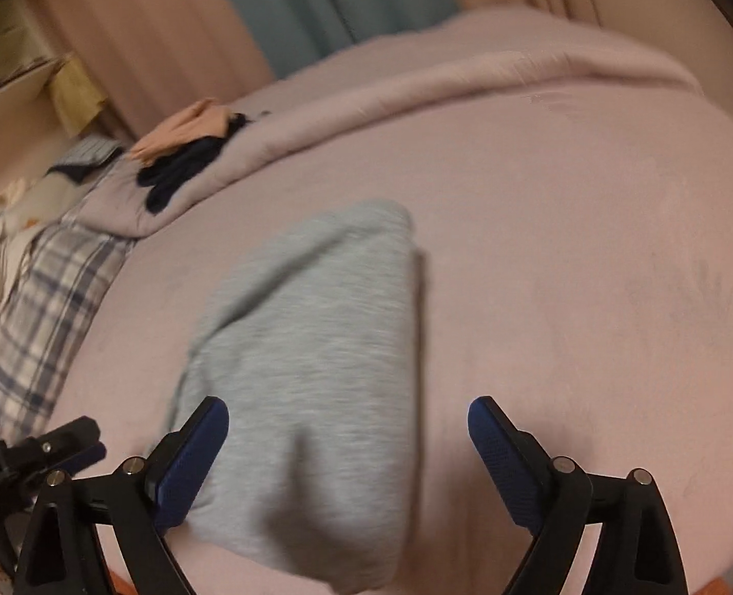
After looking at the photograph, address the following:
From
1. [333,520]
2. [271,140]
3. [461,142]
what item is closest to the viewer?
[333,520]

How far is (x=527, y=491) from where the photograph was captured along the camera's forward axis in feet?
0.208

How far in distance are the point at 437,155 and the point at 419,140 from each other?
0.069 m

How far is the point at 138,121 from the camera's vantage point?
1.092 meters

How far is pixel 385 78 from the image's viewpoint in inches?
19.35

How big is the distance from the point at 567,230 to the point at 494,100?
13.96 inches

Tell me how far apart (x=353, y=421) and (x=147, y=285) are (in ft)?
1.878

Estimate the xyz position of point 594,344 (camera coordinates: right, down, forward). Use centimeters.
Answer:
(14.6, 2.8, 16.3)

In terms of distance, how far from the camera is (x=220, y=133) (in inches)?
23.91

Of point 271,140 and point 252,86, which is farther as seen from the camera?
point 252,86

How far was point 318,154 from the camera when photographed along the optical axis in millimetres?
538

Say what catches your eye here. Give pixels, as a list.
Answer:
- plaid pillow (50, 309)

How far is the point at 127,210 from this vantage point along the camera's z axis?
691 millimetres

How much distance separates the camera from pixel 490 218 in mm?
267

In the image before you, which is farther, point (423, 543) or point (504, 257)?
point (504, 257)

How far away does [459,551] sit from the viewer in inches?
4.78

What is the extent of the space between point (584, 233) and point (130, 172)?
3.717 ft

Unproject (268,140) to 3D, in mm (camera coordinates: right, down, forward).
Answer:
(-197, -327, 577)
